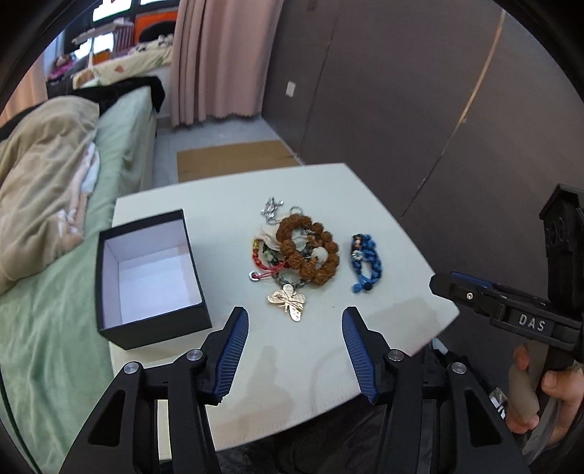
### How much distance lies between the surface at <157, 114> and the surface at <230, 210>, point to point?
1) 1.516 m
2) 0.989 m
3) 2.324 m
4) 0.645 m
1

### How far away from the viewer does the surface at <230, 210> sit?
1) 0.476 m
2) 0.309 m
2

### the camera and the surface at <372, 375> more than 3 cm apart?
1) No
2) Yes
2

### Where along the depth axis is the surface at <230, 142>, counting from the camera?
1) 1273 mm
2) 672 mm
1

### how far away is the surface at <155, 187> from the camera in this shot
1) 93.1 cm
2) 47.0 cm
1

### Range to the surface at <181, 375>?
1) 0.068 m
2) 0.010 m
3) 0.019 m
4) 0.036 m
1

